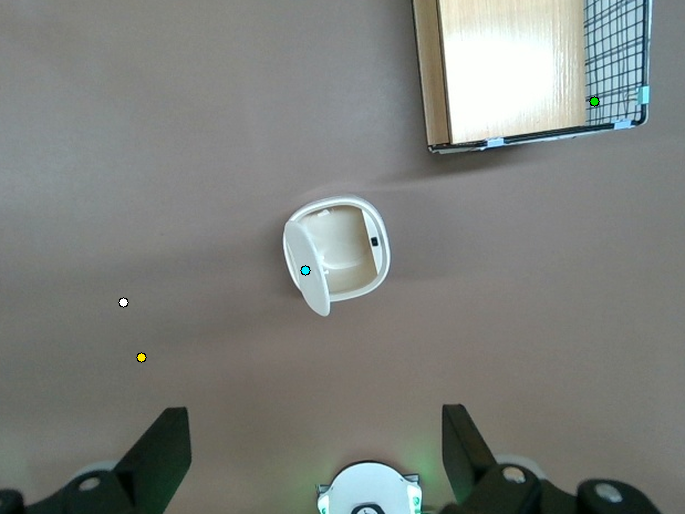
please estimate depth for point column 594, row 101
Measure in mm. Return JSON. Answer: {"value_mm": 468}
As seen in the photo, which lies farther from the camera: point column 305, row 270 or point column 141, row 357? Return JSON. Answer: {"value": "point column 141, row 357"}
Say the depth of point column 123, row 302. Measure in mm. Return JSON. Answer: {"value_mm": 713}
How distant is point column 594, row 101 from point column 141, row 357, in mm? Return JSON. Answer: {"value_mm": 765}
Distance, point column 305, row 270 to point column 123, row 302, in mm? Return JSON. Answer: {"value_mm": 364}
